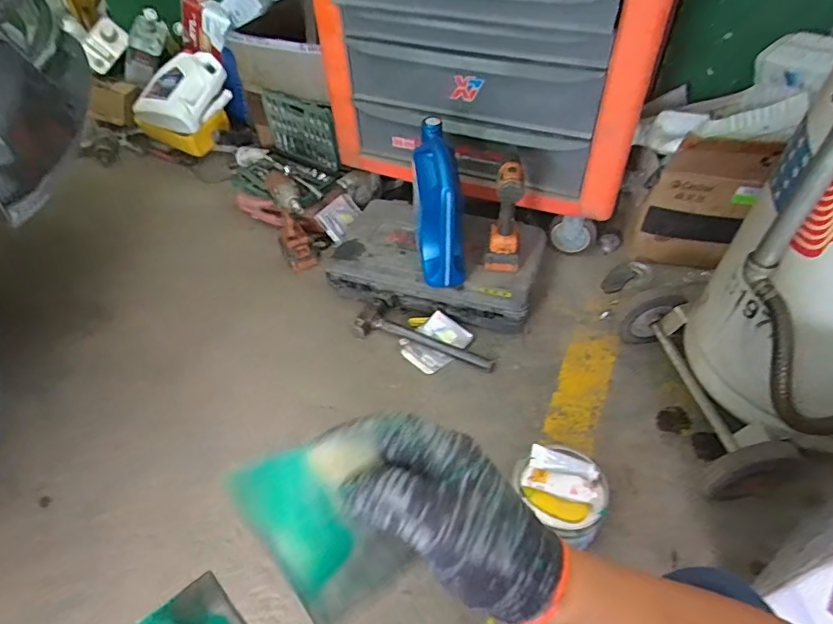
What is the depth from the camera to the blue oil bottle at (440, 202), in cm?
111.7
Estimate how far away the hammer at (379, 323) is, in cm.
118.3
